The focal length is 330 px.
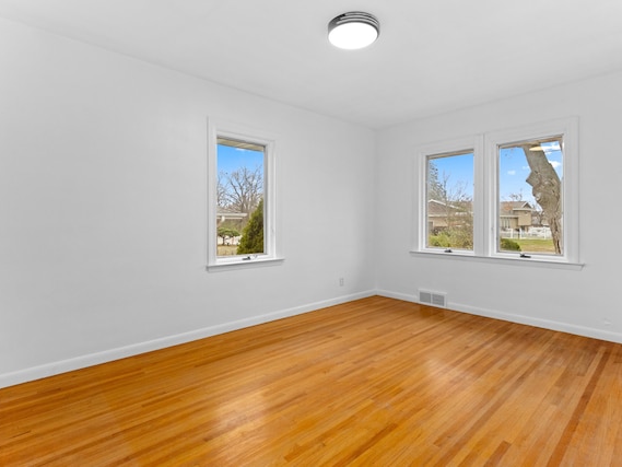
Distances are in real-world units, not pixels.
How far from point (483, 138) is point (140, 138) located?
166 inches

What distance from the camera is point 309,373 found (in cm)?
283

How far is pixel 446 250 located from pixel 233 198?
3197 millimetres

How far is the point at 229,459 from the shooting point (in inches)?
70.6

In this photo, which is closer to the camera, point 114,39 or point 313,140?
point 114,39

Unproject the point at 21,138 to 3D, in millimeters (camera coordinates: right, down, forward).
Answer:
(-2319, -763, 2718)

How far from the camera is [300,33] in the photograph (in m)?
2.83

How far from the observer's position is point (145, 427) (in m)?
2.10

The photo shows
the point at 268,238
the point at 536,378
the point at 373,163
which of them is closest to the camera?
the point at 536,378

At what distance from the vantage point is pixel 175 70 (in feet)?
11.5

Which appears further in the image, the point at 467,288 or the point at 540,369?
the point at 467,288

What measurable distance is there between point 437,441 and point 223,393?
1.50 metres

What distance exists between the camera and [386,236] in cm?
566

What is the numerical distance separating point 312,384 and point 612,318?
334 cm

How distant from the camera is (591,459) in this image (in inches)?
69.5

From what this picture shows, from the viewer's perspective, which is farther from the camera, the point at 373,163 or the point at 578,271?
the point at 373,163

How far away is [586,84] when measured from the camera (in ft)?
12.0

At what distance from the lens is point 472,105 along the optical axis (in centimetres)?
453

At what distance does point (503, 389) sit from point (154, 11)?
3891 millimetres

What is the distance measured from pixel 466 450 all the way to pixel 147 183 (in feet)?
11.1

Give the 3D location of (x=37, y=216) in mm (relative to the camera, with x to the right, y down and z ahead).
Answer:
(-2243, -144, 2785)

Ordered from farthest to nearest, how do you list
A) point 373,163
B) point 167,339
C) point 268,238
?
point 373,163 → point 268,238 → point 167,339

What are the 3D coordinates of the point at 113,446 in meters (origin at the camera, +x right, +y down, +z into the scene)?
(-1.12, 1.21, 1.92)
